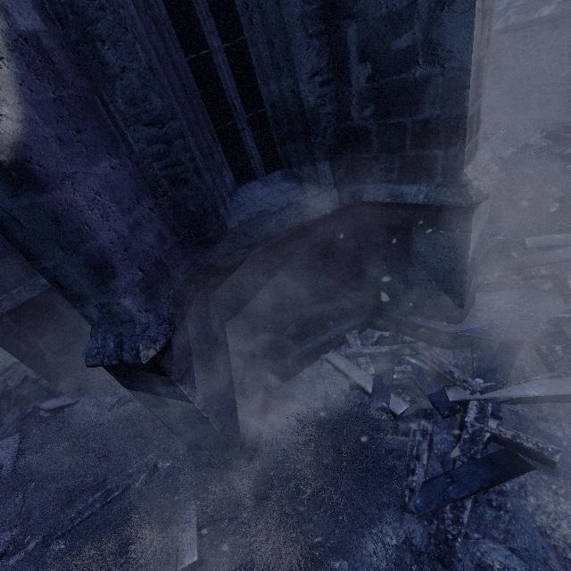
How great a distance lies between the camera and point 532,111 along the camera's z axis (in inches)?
403

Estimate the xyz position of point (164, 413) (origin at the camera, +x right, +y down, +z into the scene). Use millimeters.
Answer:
(-1289, 1365, 3045)

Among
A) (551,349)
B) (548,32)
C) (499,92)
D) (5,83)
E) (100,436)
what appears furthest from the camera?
(499,92)

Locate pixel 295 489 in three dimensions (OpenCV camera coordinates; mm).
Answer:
(113, 2238, 3135)

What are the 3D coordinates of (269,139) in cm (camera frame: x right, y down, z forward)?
(-18, -172, 336)

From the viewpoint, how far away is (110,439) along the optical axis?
13.9 feet

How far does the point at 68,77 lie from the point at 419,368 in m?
4.66

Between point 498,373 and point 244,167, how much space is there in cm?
398

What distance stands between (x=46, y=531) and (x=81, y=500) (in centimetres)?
41

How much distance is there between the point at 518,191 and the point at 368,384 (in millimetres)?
5953

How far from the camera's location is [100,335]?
2.44 metres

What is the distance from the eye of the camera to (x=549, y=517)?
2.52 m

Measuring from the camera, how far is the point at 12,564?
3.43 metres

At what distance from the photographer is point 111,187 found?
2.29 m

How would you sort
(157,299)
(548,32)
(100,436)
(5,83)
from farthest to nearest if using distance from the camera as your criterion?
1. (548,32)
2. (100,436)
3. (157,299)
4. (5,83)

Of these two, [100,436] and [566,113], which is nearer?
[100,436]

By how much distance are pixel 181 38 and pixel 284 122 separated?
1.19 m

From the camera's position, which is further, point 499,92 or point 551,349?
point 499,92

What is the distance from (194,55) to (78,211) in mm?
1974

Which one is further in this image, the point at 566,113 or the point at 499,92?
the point at 499,92

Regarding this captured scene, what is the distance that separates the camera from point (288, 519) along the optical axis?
2889 millimetres

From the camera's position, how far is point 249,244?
3.24 metres

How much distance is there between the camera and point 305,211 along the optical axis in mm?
3449
